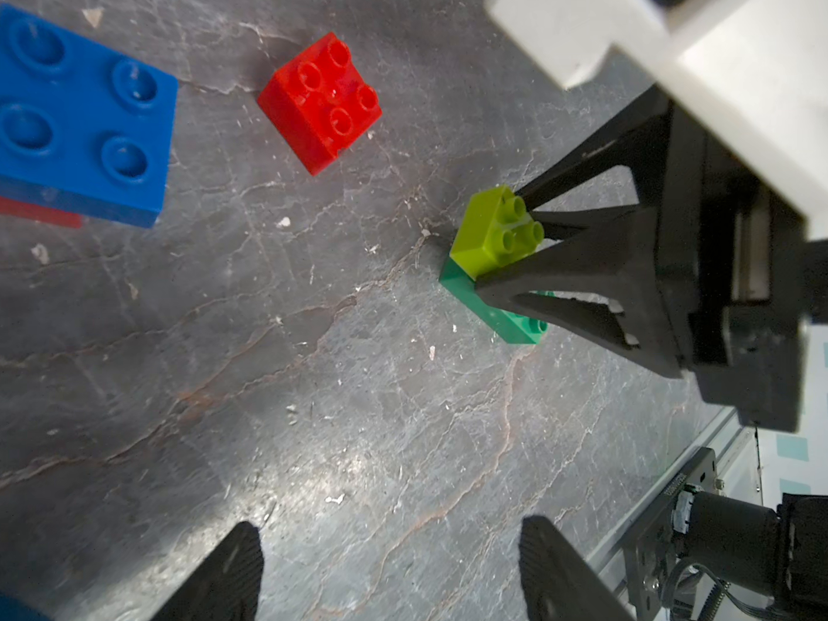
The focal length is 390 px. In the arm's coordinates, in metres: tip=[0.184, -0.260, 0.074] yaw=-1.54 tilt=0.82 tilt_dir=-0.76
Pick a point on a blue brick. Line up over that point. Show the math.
Blue brick: at (73, 138)
Where the gripper would land: (284, 477)
Error right in the image ≈ -0.063 m
Error up in the image ≈ 0.084 m
Image right, in the arm's axes = (cos(yaw), sin(yaw)) = (cos(-1.54), sin(-1.54)) = (0.031, -1.000)
Image up, in the arm's axes = (-sin(yaw), cos(yaw)) = (1.000, 0.031)
Move = error right × image right + error up × image up = -0.063 × (0.031, -1.000) + 0.084 × (1.000, 0.031) = (0.082, 0.066) m
Target = tip + move = (0.184, -0.260) + (0.082, 0.066) = (0.266, -0.194) m
Distance to move = √(0.082² + 0.066²) = 0.105 m
Lined up before moving (within 0.02 m)? 0.105 ≥ 0.02, so no
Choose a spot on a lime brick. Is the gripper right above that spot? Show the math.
Lime brick: at (498, 234)
Where the gripper would land: (284, 477)
Error right in the image ≈ 0.075 m
Error up in the image ≈ 0.089 m
Image right, in the arm's axes = (cos(yaw), sin(yaw)) = (cos(-1.54), sin(-1.54)) = (0.031, -1.000)
Image up, in the arm's axes = (-sin(yaw), cos(yaw)) = (1.000, 0.031)
Move = error right × image right + error up × image up = 0.075 × (0.031, -1.000) + 0.089 × (1.000, 0.031) = (0.091, -0.072) m
Target = tip + move = (0.184, -0.260) + (0.091, -0.072) = (0.275, -0.332) m
Distance to move = √(0.091² + (-0.072)²) = 0.116 m
Lined up (within 0.02 m)? 0.116 ≥ 0.02, so no
